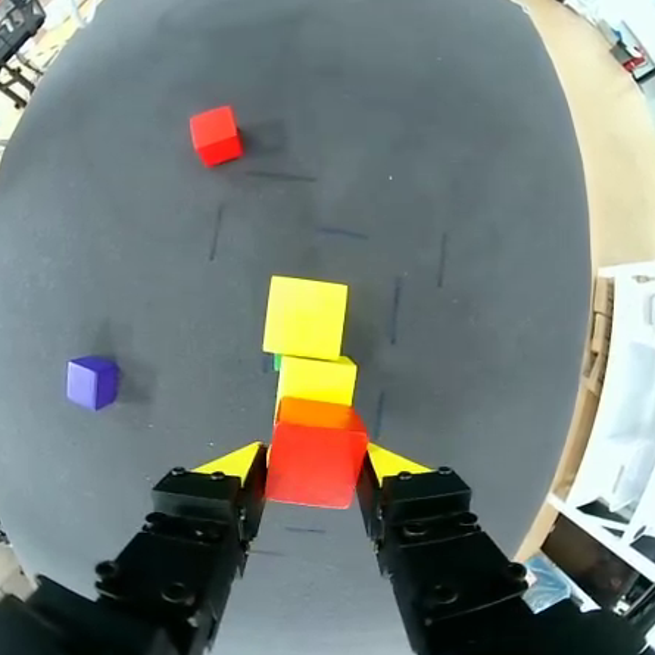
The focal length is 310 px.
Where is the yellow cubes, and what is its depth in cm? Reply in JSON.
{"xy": [306, 317], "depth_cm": 11.9}
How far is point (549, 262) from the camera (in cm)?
21.1
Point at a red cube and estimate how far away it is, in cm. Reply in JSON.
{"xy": [309, 449], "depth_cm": 8.8}
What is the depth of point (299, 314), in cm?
11.9
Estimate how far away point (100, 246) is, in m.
0.194
